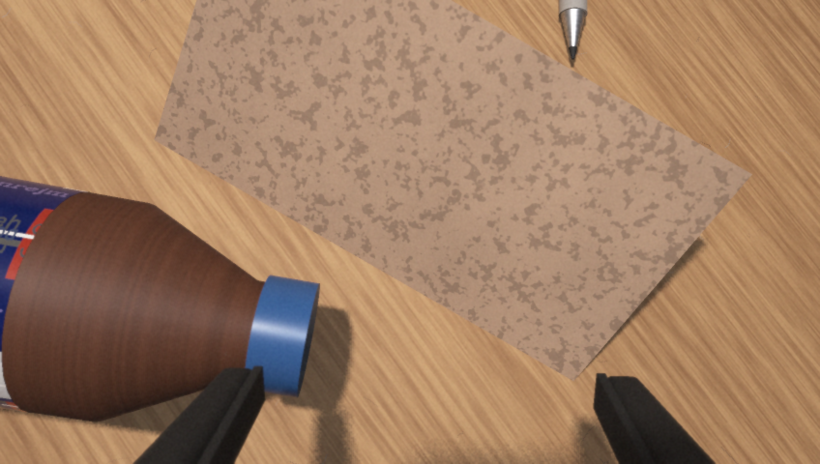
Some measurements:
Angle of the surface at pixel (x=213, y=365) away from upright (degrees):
43
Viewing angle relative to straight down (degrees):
12
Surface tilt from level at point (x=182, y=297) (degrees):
30
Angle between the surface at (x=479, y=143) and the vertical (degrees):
51
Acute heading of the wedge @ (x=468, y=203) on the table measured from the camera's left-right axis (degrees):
29
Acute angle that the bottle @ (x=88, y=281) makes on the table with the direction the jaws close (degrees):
8
